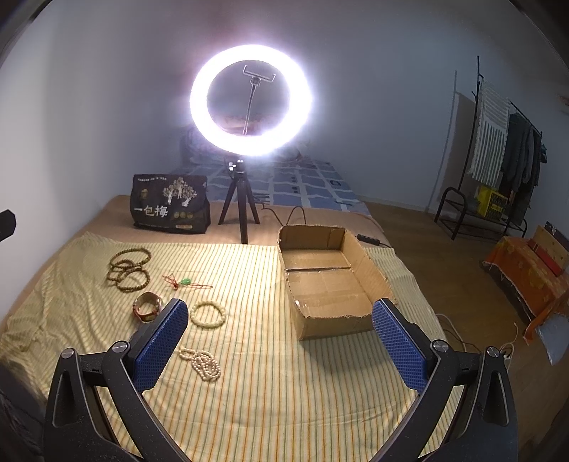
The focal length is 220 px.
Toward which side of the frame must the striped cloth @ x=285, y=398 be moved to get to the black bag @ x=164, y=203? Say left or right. left
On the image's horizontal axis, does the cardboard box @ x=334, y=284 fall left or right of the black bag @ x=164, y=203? right
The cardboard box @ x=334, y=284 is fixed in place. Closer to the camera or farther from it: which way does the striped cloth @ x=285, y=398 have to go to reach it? farther
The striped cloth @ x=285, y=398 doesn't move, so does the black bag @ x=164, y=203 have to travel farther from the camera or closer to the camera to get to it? closer
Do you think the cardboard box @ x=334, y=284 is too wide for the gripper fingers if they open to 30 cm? no
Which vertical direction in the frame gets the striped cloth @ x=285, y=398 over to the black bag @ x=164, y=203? up
